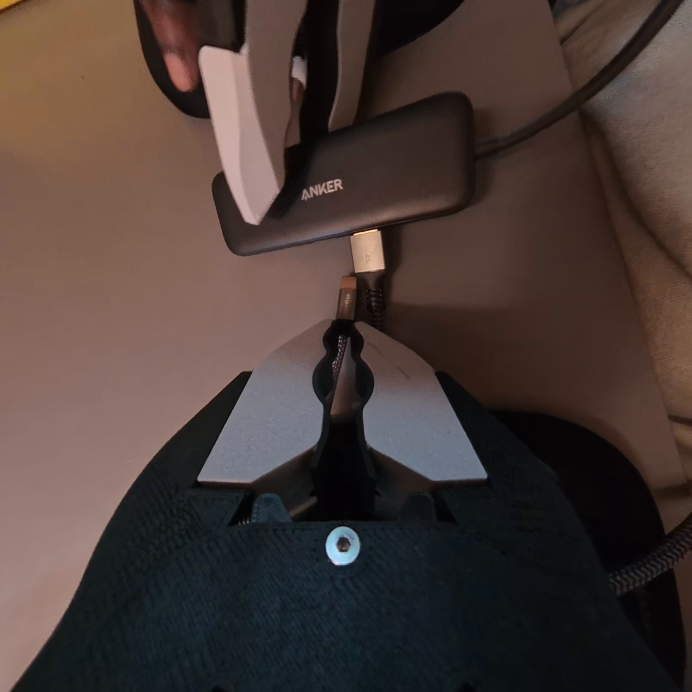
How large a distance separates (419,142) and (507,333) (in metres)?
0.09

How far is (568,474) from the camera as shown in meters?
0.11

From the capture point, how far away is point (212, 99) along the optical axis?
3.59 inches

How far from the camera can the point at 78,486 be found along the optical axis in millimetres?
180

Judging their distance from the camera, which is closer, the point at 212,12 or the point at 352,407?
the point at 212,12

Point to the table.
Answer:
(93, 280)

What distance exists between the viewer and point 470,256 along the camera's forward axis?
5.40 inches

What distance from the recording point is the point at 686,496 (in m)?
0.12

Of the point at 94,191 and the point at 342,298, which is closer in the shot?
the point at 342,298

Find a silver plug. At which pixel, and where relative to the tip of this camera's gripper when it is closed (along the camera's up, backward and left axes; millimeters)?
(367,252), offset (33, 11, -11)

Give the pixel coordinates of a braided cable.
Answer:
(337, 359)

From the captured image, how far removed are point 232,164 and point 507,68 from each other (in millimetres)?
137

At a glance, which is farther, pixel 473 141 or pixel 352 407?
pixel 352 407

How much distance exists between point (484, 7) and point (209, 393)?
23.8 cm

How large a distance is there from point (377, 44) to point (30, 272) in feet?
0.83

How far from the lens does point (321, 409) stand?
8.1cm

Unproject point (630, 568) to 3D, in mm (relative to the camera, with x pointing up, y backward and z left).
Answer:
(-80, -104, -102)

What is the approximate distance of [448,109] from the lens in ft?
0.34

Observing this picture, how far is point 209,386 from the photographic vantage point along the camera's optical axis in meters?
0.16

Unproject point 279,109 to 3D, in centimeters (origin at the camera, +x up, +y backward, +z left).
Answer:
(7.9, -9.7, 2.2)
